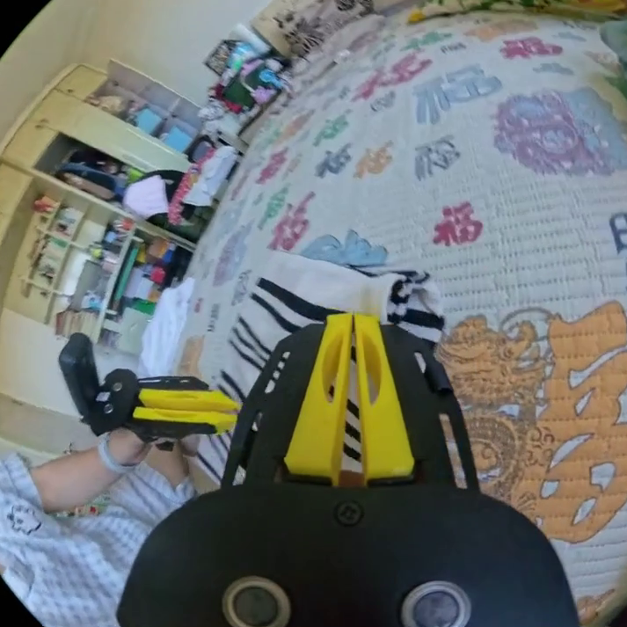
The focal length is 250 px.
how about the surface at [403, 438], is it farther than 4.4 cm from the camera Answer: Yes
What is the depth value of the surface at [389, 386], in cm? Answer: 7.7
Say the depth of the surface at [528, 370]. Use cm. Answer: 11.8
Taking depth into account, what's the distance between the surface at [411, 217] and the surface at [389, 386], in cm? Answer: 21.1
